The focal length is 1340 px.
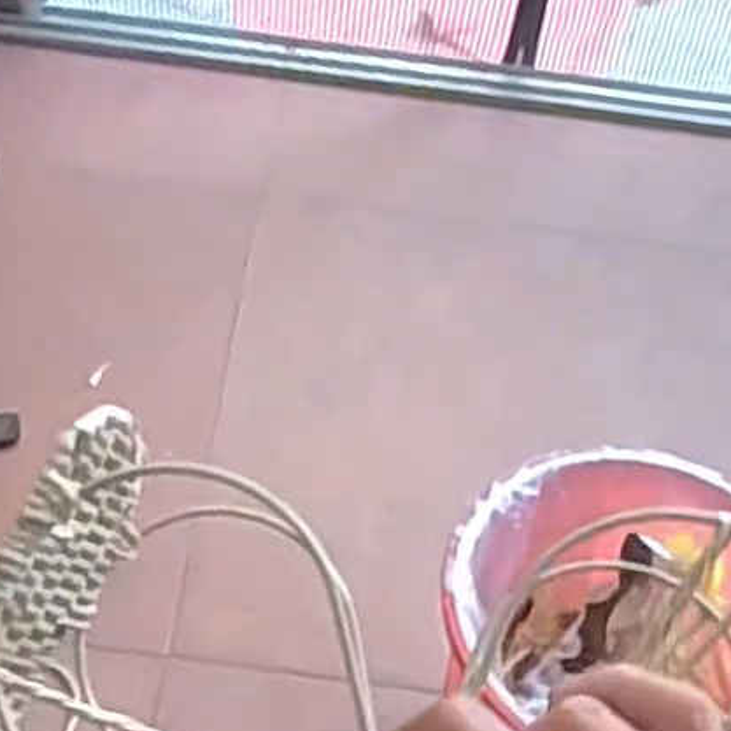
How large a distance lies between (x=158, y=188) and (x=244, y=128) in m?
0.149

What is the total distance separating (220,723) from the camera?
1.023 m

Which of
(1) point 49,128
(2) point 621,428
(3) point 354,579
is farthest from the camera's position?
(1) point 49,128

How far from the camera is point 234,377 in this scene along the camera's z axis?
49.86 inches

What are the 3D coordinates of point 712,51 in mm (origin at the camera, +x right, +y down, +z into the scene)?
(507, -458, 2015)

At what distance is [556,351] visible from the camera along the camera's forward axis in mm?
1302

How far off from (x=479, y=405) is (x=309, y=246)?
27.5 centimetres

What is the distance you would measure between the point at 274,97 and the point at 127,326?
1.336 ft

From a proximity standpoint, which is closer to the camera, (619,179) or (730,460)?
(730,460)

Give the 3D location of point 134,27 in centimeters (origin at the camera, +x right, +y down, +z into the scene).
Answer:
(-28.0, -40.7, 162.7)

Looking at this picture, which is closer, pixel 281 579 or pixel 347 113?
pixel 281 579

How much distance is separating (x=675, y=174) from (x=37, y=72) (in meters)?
0.722

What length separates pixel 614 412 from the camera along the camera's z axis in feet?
4.110

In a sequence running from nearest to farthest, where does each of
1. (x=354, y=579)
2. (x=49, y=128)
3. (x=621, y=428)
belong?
1. (x=354, y=579)
2. (x=621, y=428)
3. (x=49, y=128)

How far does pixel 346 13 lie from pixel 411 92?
1.488 feet

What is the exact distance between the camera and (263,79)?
158.1 centimetres

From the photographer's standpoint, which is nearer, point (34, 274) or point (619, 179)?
point (34, 274)

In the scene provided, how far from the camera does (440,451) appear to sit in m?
1.217

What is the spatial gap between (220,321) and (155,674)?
0.400 meters

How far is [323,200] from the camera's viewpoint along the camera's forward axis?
145.3 centimetres

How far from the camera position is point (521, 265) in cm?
138.9

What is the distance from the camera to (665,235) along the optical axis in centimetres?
144.4

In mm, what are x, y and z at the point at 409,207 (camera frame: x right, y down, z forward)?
(46, -168, 1449)
